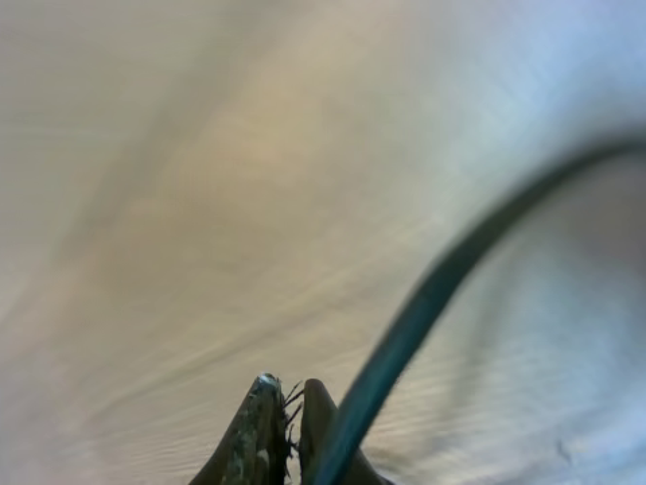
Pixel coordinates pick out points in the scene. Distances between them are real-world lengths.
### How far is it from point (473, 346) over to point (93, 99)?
approx. 0.255 m

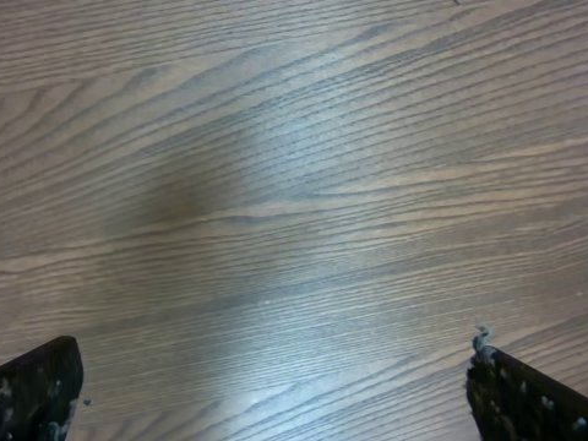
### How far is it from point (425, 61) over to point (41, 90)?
approx. 0.301 m

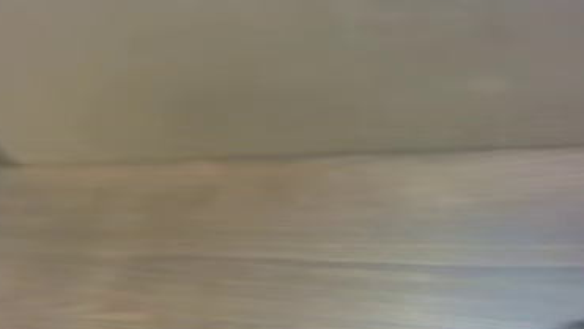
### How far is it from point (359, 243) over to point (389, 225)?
approx. 0.042 m

